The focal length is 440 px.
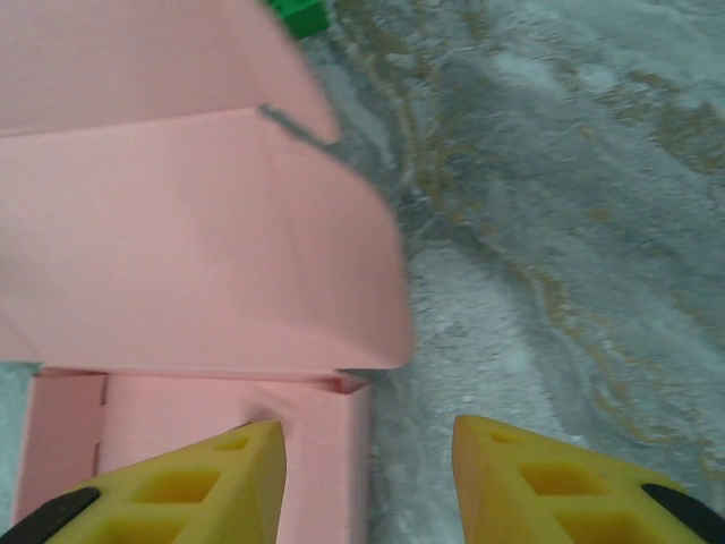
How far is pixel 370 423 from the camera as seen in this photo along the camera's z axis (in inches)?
8.10

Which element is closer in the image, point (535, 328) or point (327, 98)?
point (535, 328)

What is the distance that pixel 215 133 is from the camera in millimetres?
117

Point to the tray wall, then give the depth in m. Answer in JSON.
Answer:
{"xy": [317, 453], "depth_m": 0.206}

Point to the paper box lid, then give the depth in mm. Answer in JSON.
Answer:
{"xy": [192, 238], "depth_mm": 142}

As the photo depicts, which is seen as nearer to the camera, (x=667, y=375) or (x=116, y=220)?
(x=116, y=220)

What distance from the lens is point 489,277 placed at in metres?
0.203

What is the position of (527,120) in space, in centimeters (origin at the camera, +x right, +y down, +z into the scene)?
(7.7, -7.2, 20.9)

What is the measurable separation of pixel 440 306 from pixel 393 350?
0.218 ft

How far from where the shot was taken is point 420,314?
20.8 cm

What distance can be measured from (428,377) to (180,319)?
0.360 ft

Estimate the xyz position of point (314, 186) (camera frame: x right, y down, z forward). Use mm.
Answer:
(-13, -23, 118)

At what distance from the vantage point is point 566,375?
0.622ft

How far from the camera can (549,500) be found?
6.0 centimetres

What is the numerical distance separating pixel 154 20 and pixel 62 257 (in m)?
0.098

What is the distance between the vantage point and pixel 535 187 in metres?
0.204

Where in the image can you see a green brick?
(296,14)

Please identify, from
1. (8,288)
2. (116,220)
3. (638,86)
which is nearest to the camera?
(116,220)

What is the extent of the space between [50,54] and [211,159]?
0.147 ft

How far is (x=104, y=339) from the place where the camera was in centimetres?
18.3
